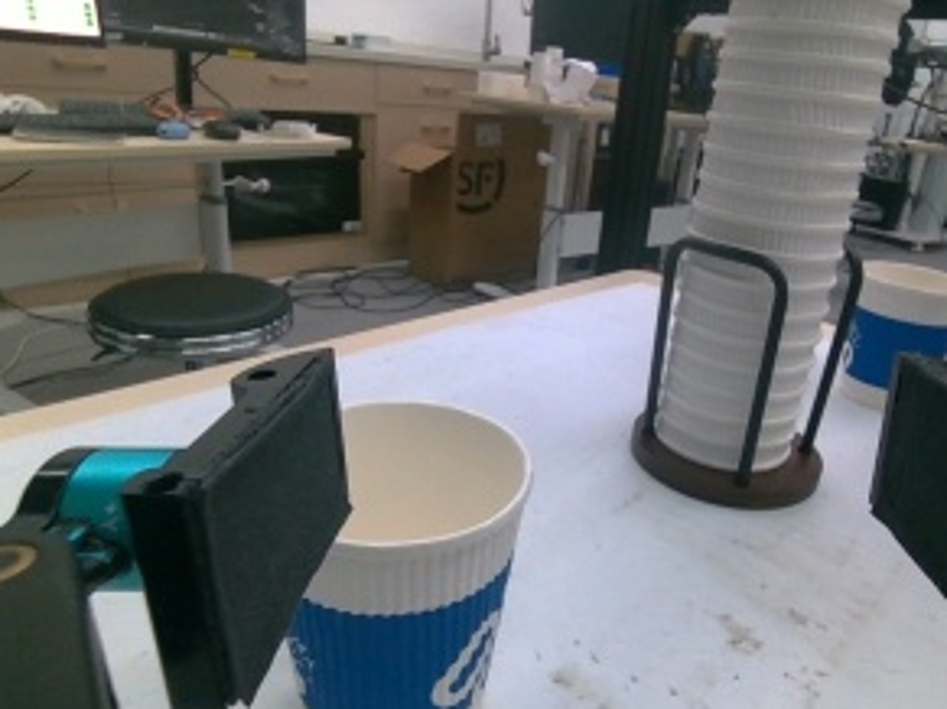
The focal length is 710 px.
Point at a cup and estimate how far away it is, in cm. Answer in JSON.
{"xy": [401, 613], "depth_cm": 17.6}
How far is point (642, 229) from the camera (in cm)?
158.2
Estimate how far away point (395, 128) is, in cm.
281.9
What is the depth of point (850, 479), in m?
0.403
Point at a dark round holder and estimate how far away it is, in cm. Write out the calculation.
Pixel: (750, 489)
Edges: (720, 501), (765, 258)
Apparent size = sqrt((765 - 720)^2 + (501 - 258)^2) = 247 px
Physical size ≈ 12.4 cm
Distance = focal length * physical size / apparent size = 710 * 12.4 / 247 = 35.6 cm
